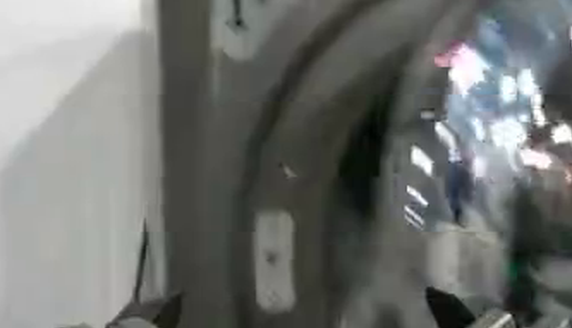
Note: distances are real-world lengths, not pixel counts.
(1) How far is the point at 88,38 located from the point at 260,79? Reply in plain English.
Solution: Somewhere around 32.9 inches.
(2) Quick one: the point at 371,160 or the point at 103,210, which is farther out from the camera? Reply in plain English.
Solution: The point at 103,210 is more distant.
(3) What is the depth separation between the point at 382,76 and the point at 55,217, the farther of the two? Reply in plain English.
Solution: Roughly 24.7 inches.
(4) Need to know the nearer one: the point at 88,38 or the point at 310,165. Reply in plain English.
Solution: The closer one is the point at 310,165.
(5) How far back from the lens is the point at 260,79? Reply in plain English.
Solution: It's roughly 19.4 inches from the lens.
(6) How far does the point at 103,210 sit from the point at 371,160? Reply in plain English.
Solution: Close to 31.7 inches.
